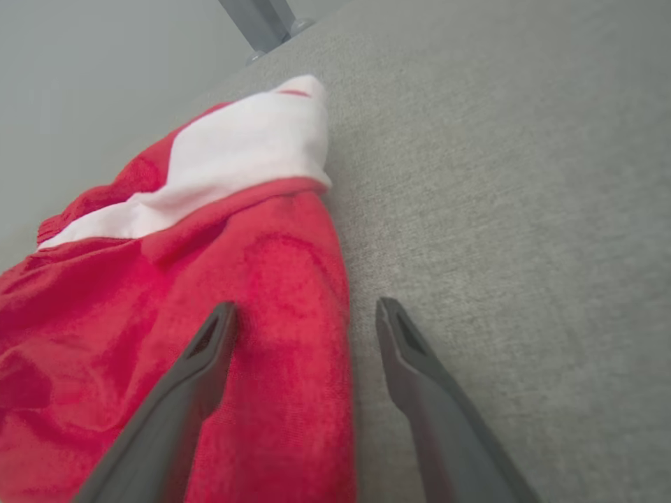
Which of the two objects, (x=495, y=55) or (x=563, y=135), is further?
(x=495, y=55)

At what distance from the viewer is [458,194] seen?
10.2 cm

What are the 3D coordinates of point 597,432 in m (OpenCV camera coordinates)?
(0.049, 0.034, 0.065)

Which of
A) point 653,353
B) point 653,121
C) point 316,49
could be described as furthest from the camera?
point 316,49

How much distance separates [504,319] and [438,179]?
46 mm

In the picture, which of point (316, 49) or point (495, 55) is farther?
point (316, 49)

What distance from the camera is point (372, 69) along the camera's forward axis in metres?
0.149

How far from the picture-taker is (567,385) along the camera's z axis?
0.232ft

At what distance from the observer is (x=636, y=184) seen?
0.084 meters

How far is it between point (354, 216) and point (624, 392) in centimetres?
7.8

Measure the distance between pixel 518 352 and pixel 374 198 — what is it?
2.35 inches

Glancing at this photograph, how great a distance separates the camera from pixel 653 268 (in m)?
0.075

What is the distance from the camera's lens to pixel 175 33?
1.470ft

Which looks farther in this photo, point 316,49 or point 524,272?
point 316,49

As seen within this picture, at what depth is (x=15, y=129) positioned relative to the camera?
1.706ft

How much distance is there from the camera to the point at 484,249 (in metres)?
0.091

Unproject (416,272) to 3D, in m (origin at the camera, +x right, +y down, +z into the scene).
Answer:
(0.022, 0.006, 0.095)

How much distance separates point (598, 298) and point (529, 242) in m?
0.019

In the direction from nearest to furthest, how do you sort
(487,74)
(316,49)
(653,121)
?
1. (653,121)
2. (487,74)
3. (316,49)

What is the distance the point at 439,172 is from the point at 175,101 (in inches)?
21.35

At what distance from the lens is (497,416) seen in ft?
0.239

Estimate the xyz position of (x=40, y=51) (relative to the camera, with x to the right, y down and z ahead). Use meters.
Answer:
(-0.393, -0.271, 0.435)
